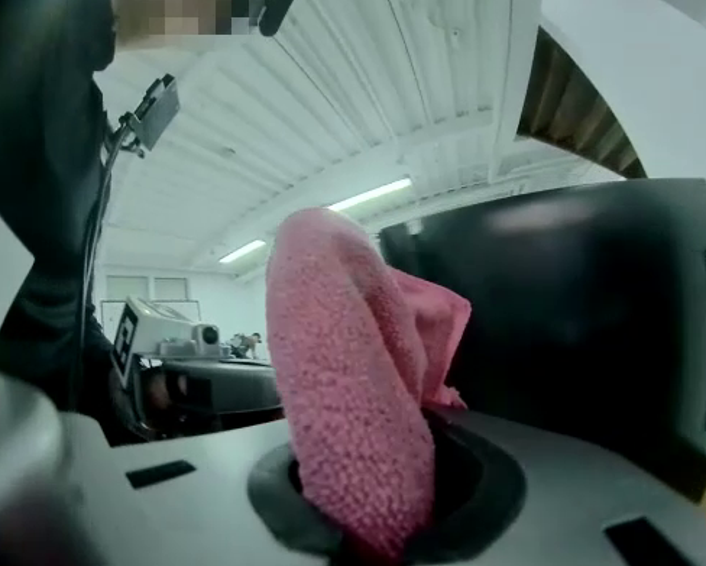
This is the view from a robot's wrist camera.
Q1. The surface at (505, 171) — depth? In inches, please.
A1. 98.0 in

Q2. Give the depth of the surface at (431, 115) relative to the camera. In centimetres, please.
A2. 187.5 cm

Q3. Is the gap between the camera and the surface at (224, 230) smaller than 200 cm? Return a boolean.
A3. false

